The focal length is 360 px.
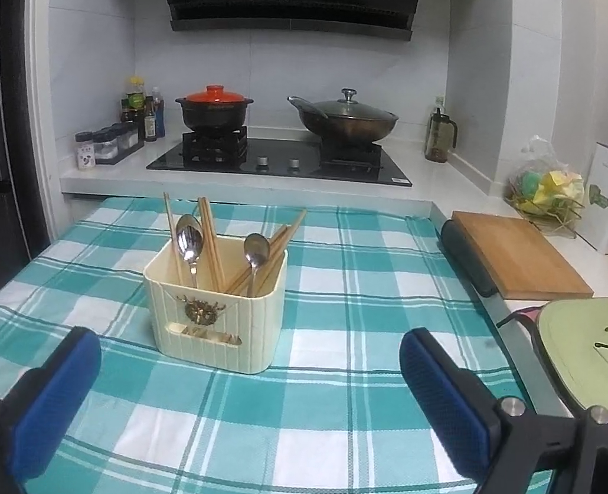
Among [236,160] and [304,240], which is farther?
[236,160]

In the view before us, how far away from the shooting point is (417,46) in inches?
46.55

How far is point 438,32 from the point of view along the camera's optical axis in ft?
3.78

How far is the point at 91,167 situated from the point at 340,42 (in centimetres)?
96.9

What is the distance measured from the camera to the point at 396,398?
1.356 feet

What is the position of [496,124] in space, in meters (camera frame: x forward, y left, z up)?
(0.899, -0.567, 0.335)

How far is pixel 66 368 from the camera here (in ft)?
0.27

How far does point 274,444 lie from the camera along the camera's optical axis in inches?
13.63

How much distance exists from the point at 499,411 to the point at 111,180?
970 millimetres

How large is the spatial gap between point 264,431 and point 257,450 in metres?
0.03

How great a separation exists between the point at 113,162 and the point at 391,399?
0.98 metres

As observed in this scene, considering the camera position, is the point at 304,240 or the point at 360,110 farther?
the point at 360,110

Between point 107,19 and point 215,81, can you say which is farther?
point 215,81

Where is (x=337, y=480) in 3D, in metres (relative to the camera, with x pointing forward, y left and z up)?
(0.312, -0.042, -0.236)

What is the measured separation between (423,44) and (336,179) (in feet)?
2.41

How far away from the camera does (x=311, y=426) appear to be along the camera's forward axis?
37.2 cm

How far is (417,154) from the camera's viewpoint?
131.7 centimetres

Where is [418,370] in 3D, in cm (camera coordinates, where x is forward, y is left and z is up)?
(11.1, -3.9, -4.1)

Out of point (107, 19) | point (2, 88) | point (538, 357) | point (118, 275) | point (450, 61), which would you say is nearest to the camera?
point (538, 357)

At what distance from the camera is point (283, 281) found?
1.436 feet

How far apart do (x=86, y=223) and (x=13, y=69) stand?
1.565 ft

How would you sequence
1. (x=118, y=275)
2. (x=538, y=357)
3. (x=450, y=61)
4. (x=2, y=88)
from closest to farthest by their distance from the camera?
(x=538, y=357) < (x=118, y=275) < (x=2, y=88) < (x=450, y=61)

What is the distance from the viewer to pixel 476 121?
1026 mm
